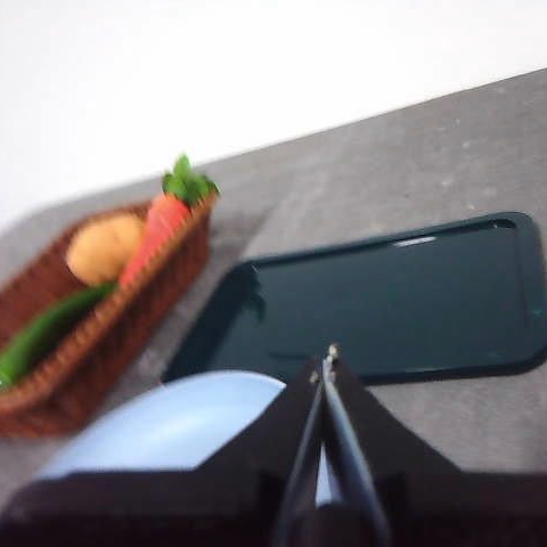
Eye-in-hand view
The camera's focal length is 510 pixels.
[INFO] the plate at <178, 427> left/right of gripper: left
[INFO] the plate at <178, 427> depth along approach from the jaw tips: 0.166 meters
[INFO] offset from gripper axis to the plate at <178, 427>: 0.093 meters to the left / 0.139 meters down
